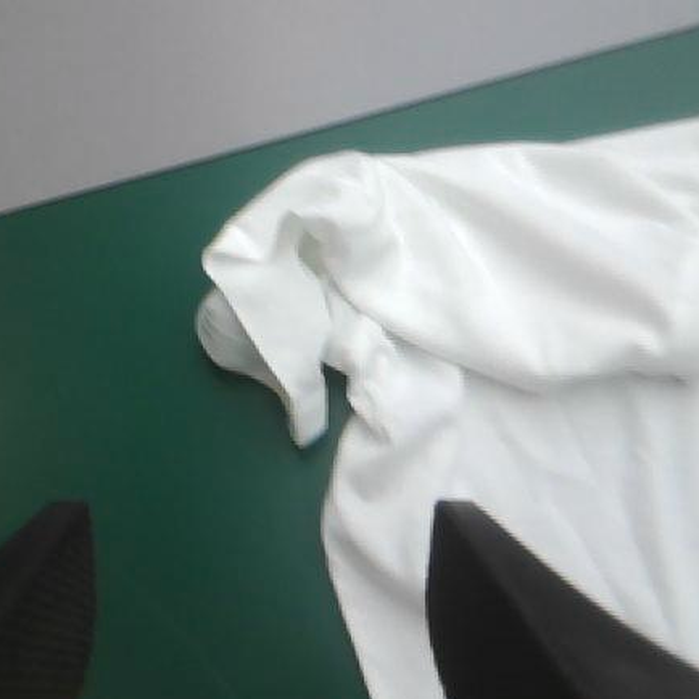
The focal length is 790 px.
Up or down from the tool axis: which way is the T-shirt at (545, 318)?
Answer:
down
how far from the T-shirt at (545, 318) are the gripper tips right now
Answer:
276 millimetres
